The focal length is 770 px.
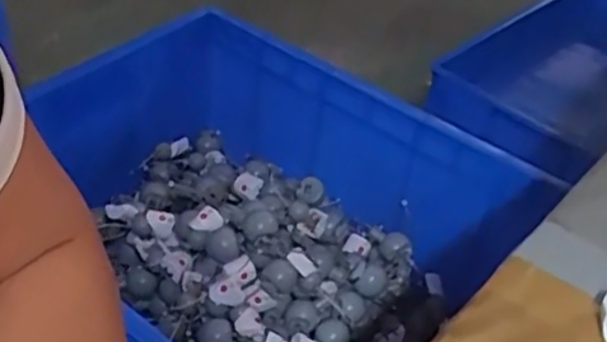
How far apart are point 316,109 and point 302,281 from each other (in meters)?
0.278

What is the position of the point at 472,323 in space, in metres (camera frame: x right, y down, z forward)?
(0.094, 0.085, 0.434)

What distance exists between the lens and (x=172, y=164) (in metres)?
1.083

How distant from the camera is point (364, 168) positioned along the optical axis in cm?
99.6

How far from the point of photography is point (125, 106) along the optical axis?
1164 millimetres

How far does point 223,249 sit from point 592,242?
0.409m

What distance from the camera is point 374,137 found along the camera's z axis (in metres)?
0.943

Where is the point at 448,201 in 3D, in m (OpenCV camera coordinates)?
(0.169, 0.036, 0.913)

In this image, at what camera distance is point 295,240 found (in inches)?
34.73

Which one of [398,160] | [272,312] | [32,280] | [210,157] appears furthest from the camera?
[210,157]

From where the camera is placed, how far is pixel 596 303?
1.485 feet

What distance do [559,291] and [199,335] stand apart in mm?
420

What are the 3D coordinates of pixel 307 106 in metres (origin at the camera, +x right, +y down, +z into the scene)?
(0.005, -0.086, 1.030)

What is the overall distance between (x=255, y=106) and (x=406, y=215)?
29.7cm

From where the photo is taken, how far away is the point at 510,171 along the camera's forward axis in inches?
32.72

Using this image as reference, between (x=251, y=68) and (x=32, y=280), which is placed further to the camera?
(x=251, y=68)

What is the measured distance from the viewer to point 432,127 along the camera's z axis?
35.06 inches

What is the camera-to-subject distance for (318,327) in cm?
80.7

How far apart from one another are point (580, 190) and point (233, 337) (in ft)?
1.259

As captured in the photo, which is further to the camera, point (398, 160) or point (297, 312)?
point (398, 160)

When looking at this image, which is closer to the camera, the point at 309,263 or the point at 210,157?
the point at 309,263

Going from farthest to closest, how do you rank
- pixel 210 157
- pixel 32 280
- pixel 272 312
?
pixel 210 157, pixel 272 312, pixel 32 280

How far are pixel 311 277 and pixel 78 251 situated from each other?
1.718 ft
